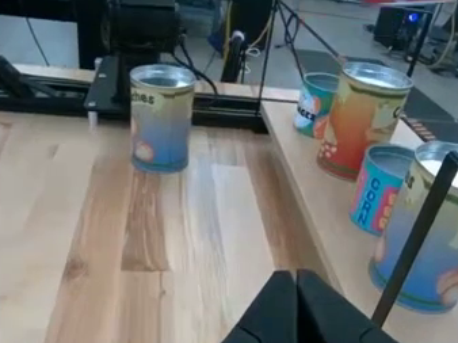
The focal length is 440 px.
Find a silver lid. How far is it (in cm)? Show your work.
Location: (373, 73)
Edge pixels: (343, 68), (410, 82)
Size in the image = √((410 - 343)² + (82 - 68)²) = 68 px
Physical size ≈ 6.5 cm
Depth = focal length × physical size / size in the image = 440 × 6.5 / 68 = 42.1 cm
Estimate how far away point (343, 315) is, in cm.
7.9
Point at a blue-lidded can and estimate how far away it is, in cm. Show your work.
Location: (385, 157)
Edge pixels: (359, 227), (393, 145)
Size in the image = √((393 - 359)² + (227 - 145)²) = 89 px
Physical size ≈ 7.7 cm
Depth = focal length × physical size / size in the image = 440 × 7.7 / 89 = 38.1 cm
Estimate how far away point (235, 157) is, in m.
0.549
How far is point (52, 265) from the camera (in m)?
0.355
